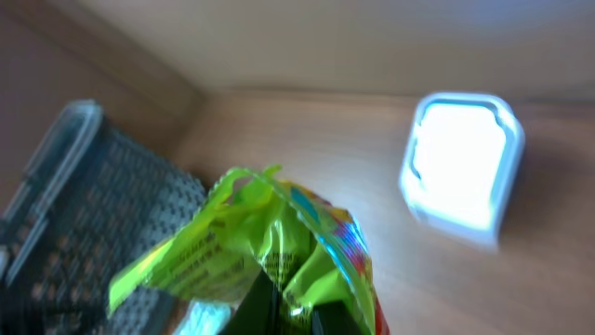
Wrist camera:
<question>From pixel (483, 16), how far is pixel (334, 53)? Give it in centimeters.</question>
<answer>around 20.1 cm</answer>
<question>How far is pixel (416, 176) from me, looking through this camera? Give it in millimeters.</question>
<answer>around 318 mm</answer>
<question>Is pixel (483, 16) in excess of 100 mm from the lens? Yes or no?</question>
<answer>yes</answer>
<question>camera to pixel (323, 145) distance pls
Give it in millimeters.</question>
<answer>around 505 mm</answer>
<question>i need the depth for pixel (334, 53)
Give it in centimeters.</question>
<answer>around 43.4 cm</answer>
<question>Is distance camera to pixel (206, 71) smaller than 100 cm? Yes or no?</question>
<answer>yes</answer>
